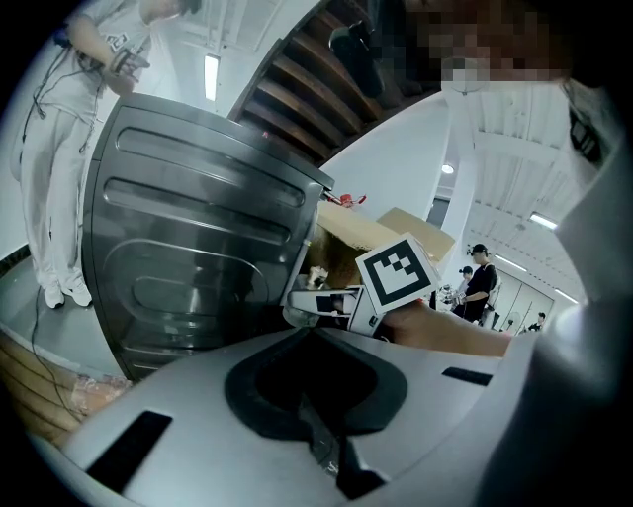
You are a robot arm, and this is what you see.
Depth reading at the point at <406, 330>?
~13.5 centimetres.
Relative to the camera, is the point at <378, 290> farther off than the point at <400, 196>? Write 1 for yes and 0 for no.
0
Find the depth of the point at <312, 299>.
~20.0 centimetres.
